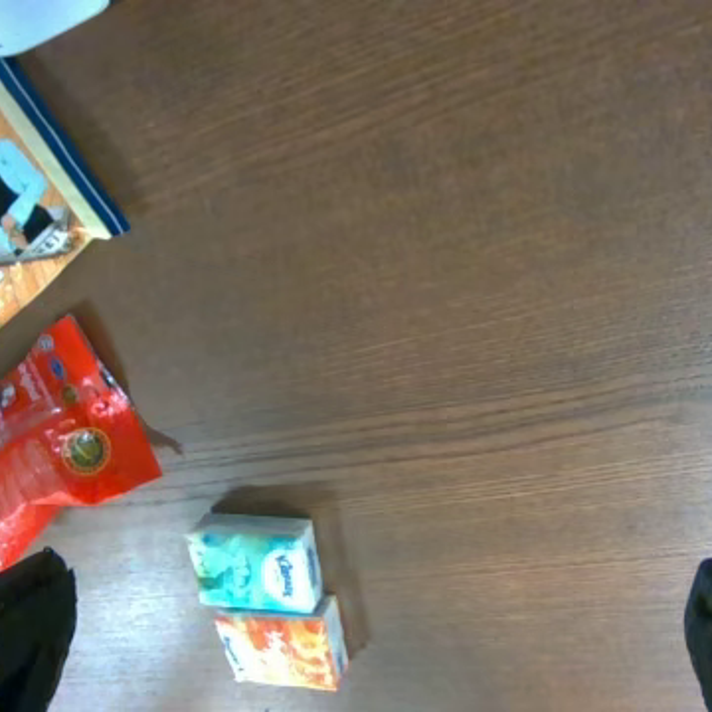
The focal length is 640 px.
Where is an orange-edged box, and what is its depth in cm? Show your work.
Pixel: (285, 649)
Endpoints: (229, 657), (342, 641)
Size in the image = sqrt((342 - 229)^2 + (657 - 641)^2) = 114 px
Actual size: about 7.3 cm
Depth = focal length * actual size / size in the image = 640 * 7.3 / 114 = 41.0 cm
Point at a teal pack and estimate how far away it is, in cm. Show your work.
Pixel: (254, 552)
Endpoints: (252, 608), (258, 517)
Size in the image = sqrt((258 - 252)^2 + (608 - 517)^2) = 91 px
Actual size: about 5.4 cm
Depth = focal length * actual size / size in the image = 640 * 5.4 / 91 = 38.0 cm
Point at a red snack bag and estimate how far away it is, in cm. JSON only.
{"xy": [48, 447], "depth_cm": 38.6}
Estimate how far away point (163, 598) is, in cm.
43.7
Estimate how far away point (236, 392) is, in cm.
37.5
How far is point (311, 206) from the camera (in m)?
0.331
